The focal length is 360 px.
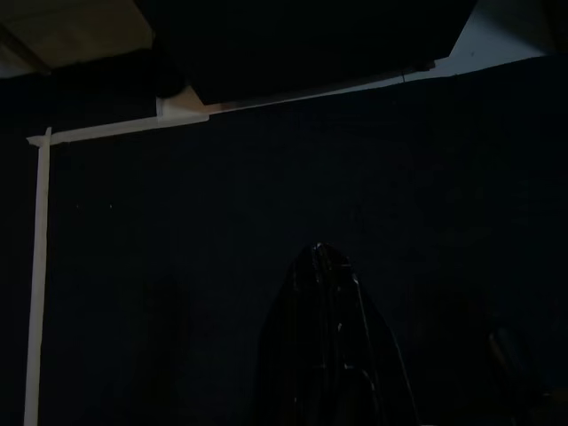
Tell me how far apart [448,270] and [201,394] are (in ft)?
1.63

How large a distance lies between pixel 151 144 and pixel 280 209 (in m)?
0.33

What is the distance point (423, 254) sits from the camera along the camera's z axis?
0.66 metres

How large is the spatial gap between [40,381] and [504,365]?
2.743 feet

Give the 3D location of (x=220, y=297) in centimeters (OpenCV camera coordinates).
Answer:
(-12.9, 16.6, 69.2)

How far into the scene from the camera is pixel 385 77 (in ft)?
2.55

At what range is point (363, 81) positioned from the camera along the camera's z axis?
2.553ft

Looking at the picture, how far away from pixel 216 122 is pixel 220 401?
1.830 ft

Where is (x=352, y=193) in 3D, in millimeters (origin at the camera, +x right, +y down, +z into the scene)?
(127, -35, 712)

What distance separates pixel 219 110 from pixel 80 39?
36.8cm

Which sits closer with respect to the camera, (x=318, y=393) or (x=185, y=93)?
(x=318, y=393)

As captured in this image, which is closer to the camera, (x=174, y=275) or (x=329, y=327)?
(x=329, y=327)

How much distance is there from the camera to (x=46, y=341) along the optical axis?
0.70 metres

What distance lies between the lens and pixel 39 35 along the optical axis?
811 millimetres

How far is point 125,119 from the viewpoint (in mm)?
831

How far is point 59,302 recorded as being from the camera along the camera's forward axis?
2.361 ft

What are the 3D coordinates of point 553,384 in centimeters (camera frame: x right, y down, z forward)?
(42.6, 28.0, 58.1)

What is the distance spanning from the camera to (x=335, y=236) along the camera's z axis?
69.2cm

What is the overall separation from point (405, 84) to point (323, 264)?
2.502 feet

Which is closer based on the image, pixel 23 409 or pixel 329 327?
pixel 329 327

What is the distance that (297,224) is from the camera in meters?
0.71
